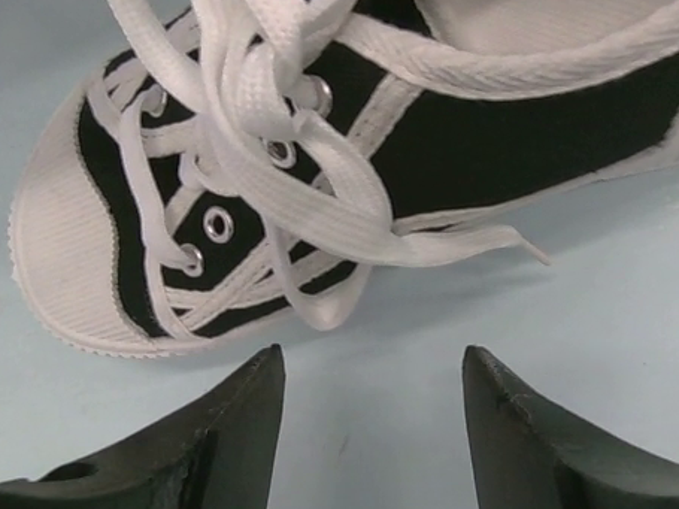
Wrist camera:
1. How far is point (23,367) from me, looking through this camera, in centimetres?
~24.7 centimetres
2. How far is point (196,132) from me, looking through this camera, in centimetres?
~14.5 centimetres
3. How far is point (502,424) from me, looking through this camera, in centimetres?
~10.4 centimetres
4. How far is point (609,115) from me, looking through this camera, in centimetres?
~10.1 centimetres
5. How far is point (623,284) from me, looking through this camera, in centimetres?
~16.0 centimetres
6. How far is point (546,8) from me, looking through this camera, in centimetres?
~13.3 centimetres
